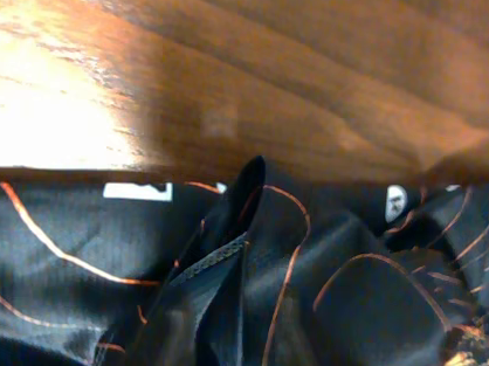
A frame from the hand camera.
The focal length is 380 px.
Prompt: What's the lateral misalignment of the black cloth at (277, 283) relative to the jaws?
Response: right: 0.013 m

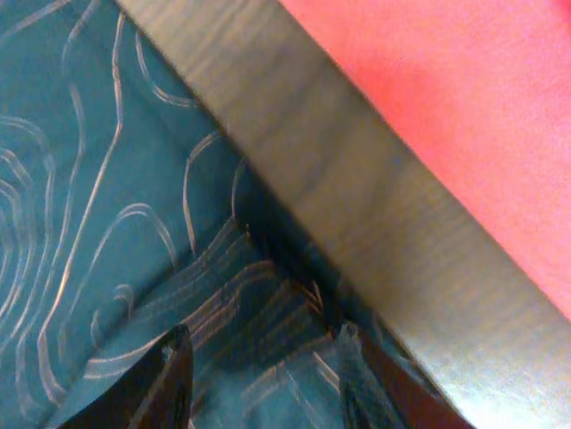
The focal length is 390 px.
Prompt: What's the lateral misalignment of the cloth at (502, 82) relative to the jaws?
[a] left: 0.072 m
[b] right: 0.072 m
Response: [b] right: 0.072 m

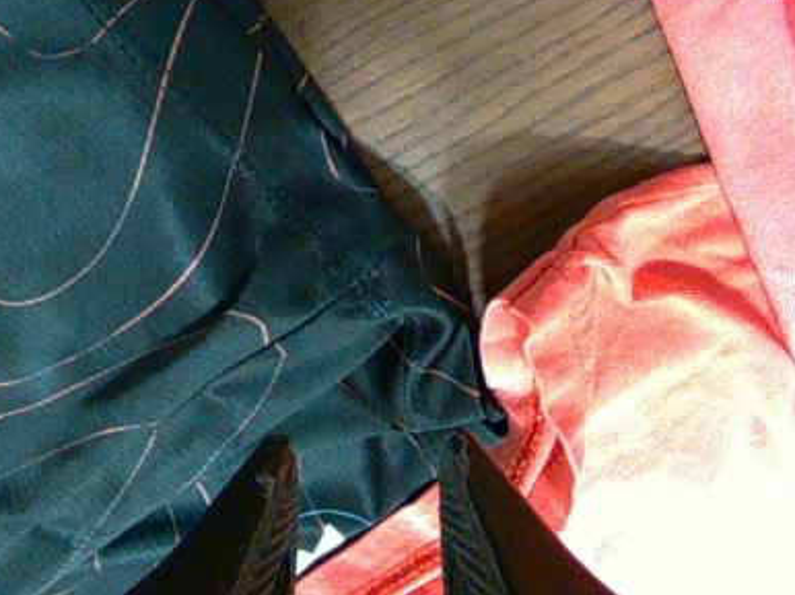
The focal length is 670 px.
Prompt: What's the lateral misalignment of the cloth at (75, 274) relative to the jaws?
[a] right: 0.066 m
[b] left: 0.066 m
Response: [b] left: 0.066 m

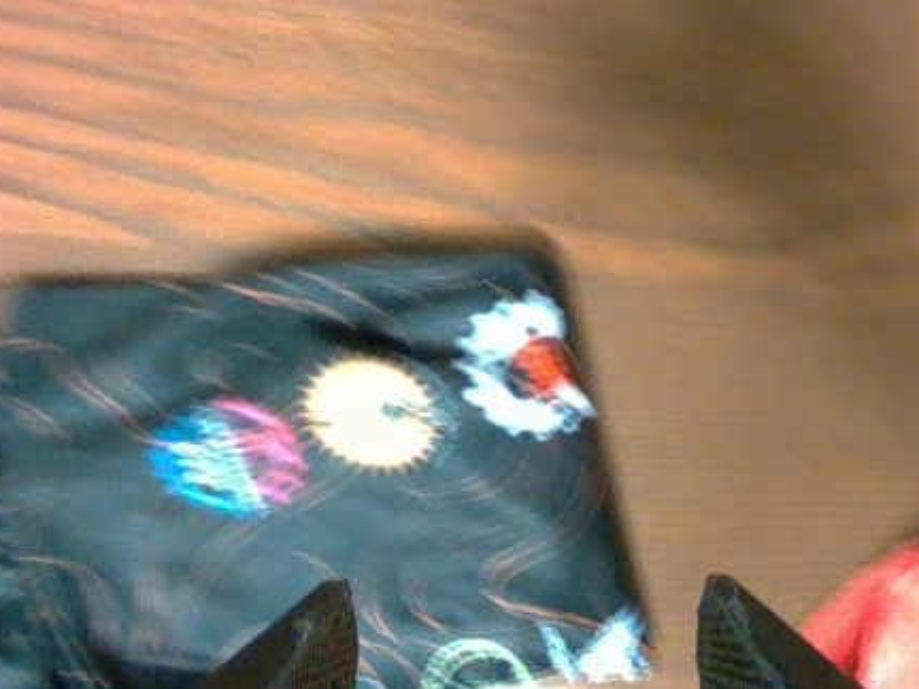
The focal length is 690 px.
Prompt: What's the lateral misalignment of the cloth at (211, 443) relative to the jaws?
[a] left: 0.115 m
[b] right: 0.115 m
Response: [a] left: 0.115 m

